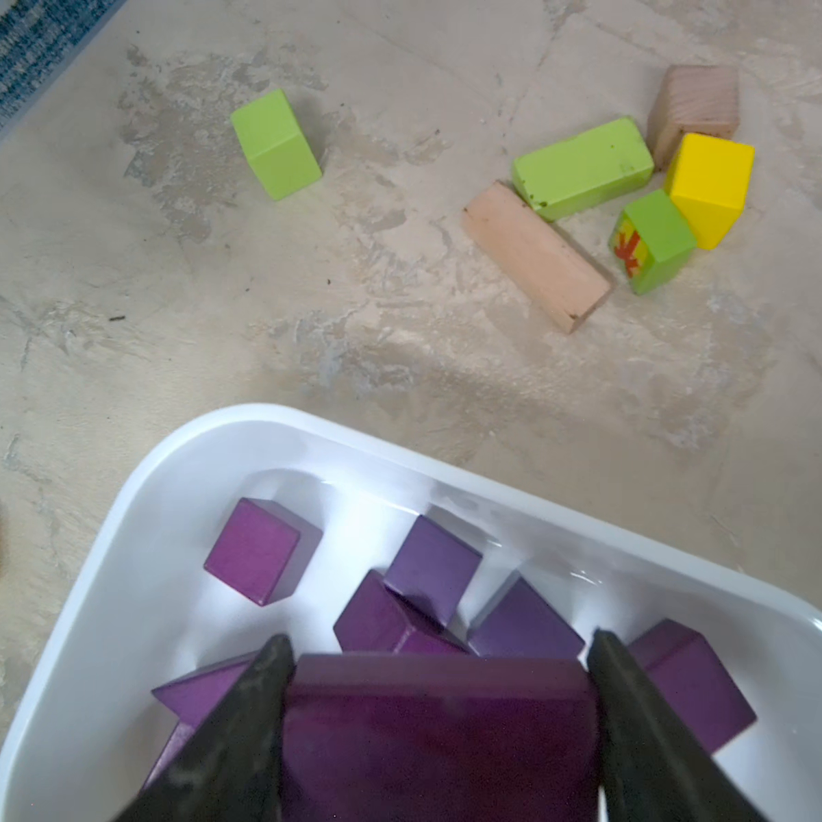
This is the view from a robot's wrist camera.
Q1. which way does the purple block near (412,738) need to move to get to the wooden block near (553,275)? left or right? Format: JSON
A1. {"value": "right"}

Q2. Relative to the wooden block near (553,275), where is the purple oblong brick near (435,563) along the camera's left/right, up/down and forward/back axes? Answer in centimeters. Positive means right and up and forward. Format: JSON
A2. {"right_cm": -5.4, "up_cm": -11.3, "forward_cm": -2.6}

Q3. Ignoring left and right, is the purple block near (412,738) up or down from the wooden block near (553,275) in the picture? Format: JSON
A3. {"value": "down"}

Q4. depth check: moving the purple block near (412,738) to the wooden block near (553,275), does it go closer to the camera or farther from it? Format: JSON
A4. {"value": "farther"}

